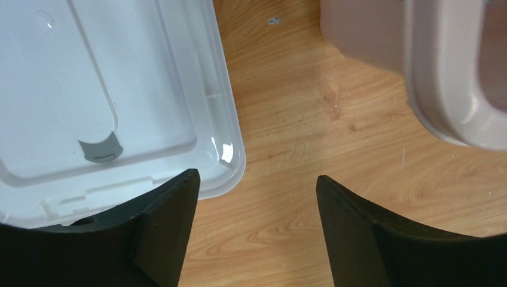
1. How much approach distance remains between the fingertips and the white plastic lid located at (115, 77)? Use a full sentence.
Depth-wise, along the approach, the white plastic lid located at (115, 77) lies in front of the fingers by 7.3 cm.
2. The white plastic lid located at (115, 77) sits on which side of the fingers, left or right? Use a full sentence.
To reach the white plastic lid located at (115, 77), the hand has to go left.
